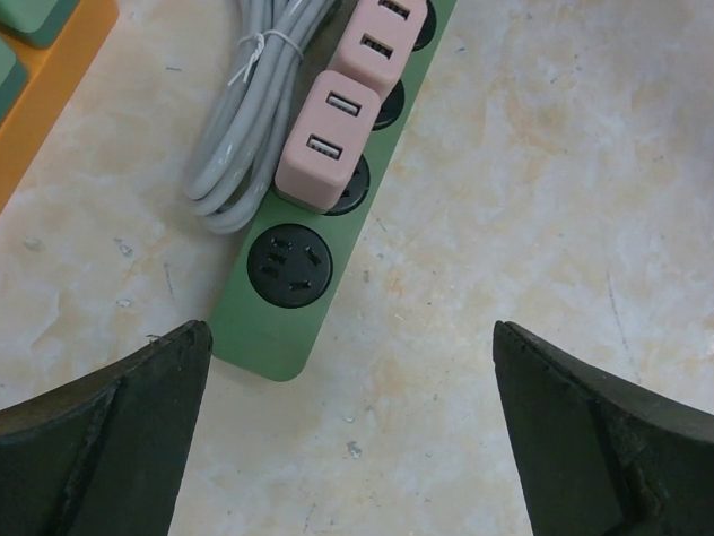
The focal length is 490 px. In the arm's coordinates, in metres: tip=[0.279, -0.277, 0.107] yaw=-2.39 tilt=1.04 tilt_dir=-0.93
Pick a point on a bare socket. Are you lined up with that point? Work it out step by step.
Bare socket: at (290, 265)
Spot straight below the gripper: (323, 339)
Gap right in the image ≈ -0.015 m
Gap up in the image ≈ 0.031 m
Image right, in the arm's axes = (cos(yaw), sin(yaw)) = (cos(-2.39), sin(-2.39)) = (-0.731, -0.683)
Image up, in the arm's axes = (-sin(yaw), cos(yaw)) = (0.683, -0.731)
Move = gap right · image right + gap up · image up = -0.015 · (-0.731, -0.683) + 0.031 · (0.683, -0.731) = (0.032, -0.012) m
Goal = tip + move = (0.279, -0.277) + (0.032, -0.012) = (0.311, -0.289) m
Distance to move = √(0.032² + (-0.012)²) = 0.034 m
Lined up (within 0.02 m)? 0.034 ≥ 0.02, so no
